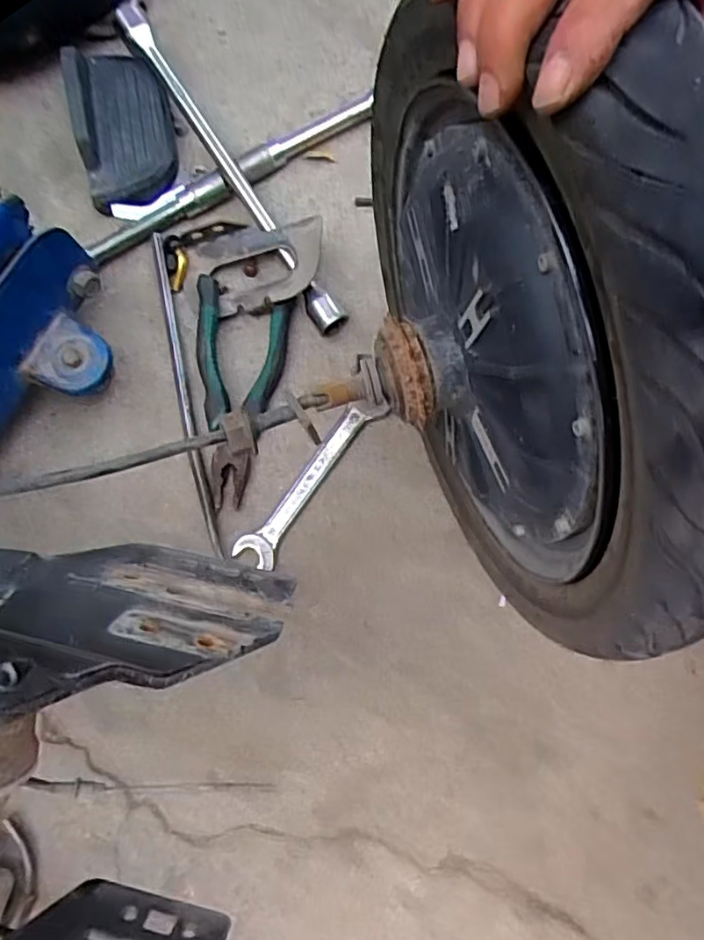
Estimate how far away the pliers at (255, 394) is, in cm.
50.8
